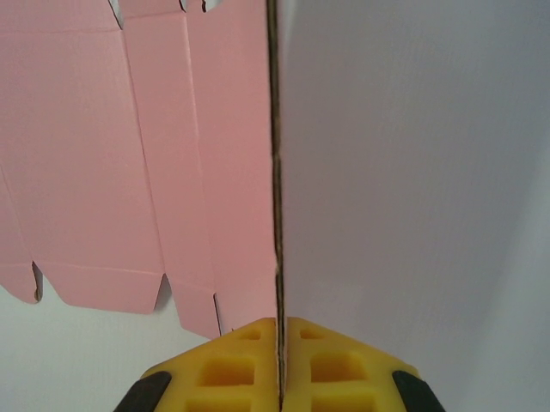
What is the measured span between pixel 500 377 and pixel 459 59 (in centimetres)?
20.6

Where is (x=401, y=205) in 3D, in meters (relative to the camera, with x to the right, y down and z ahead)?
(0.077, 0.000, 0.207)

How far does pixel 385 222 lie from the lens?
0.210m

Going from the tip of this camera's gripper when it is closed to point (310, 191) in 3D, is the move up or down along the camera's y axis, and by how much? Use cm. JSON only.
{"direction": "up", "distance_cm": 4.4}

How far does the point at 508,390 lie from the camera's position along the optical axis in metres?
0.224

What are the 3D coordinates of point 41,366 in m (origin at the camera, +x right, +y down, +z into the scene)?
(-0.166, 0.114, 0.235)

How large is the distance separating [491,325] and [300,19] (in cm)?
22.6

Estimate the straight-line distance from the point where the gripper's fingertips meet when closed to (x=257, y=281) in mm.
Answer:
128

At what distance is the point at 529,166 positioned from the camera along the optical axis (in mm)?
197

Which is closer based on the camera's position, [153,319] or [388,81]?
[388,81]

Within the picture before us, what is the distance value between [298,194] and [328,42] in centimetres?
9.1

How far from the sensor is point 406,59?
192 millimetres

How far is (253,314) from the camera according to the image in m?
0.225

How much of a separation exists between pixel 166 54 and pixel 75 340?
0.199 m

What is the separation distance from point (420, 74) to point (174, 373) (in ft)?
0.647

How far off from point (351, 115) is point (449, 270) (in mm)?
116

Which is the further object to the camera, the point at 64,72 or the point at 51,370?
the point at 51,370

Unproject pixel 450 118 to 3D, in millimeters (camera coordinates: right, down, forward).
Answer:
(102, -52, 196)

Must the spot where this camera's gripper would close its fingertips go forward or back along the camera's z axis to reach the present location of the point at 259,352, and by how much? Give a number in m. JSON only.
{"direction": "back", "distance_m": 0.022}

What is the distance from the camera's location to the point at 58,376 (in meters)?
0.235

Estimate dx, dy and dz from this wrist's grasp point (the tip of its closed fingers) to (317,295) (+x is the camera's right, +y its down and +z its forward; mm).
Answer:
(26, 24, 128)

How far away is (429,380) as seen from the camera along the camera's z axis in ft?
0.744

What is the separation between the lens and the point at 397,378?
0.203ft

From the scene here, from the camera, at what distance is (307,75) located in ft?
0.647
